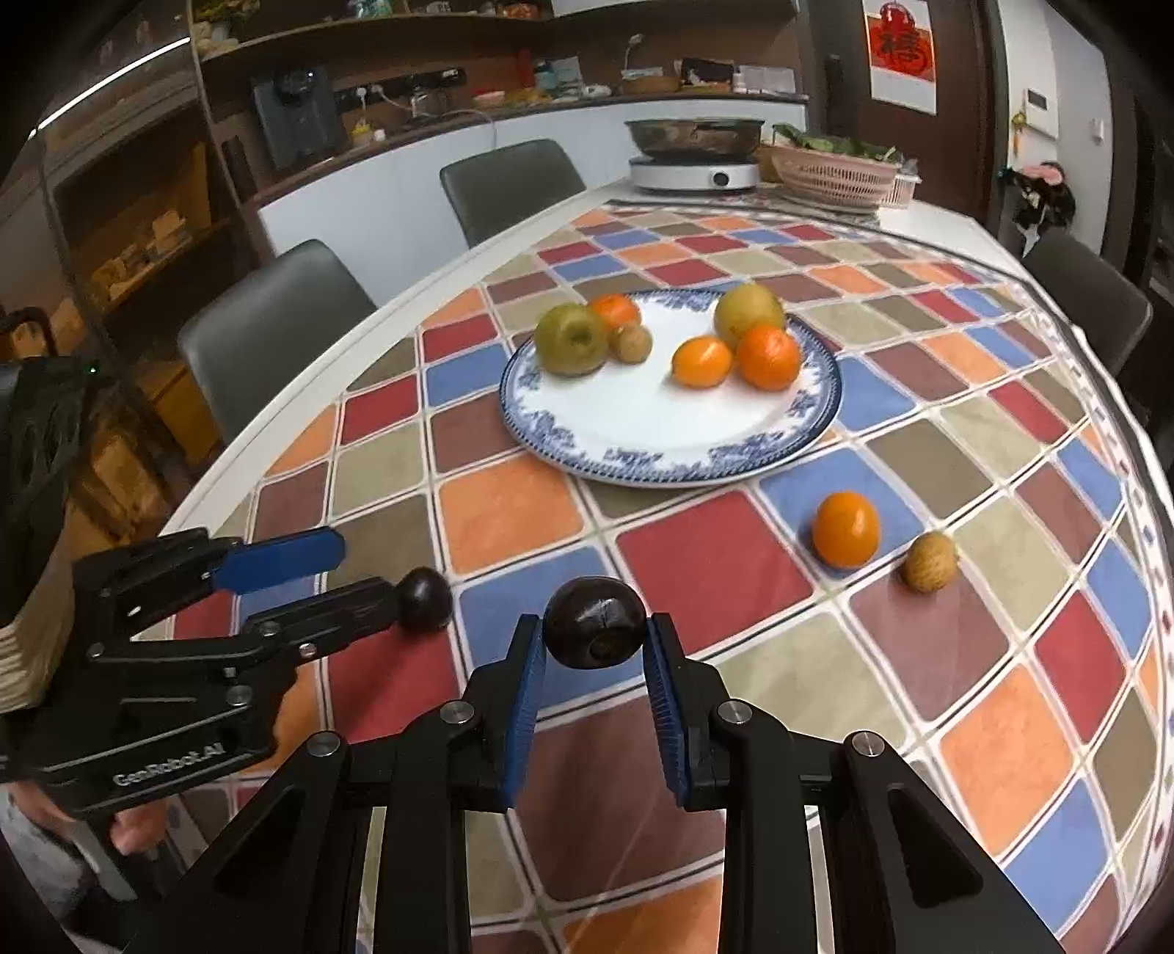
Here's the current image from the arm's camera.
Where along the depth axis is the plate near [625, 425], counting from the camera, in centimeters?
25.1
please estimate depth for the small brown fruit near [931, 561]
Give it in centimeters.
14.8
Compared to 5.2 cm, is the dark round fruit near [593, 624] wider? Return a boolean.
false
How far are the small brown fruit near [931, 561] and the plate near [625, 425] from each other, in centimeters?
17.3
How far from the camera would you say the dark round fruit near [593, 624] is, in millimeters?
110
